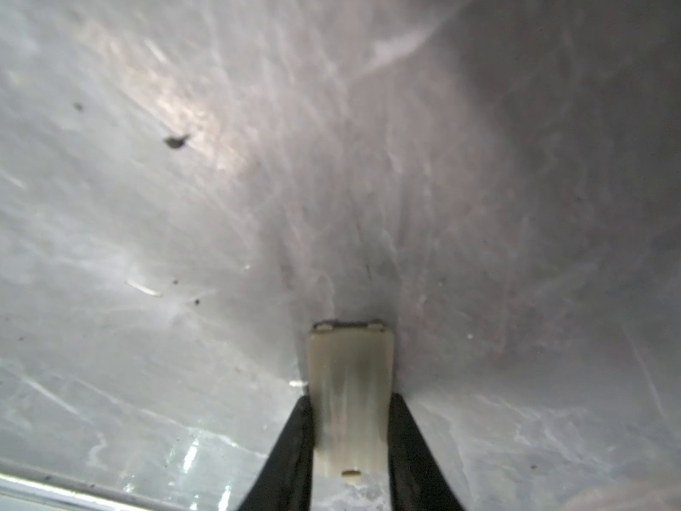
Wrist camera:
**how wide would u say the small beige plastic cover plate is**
about 0.9 inches

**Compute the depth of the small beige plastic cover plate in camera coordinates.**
about 3.2 inches

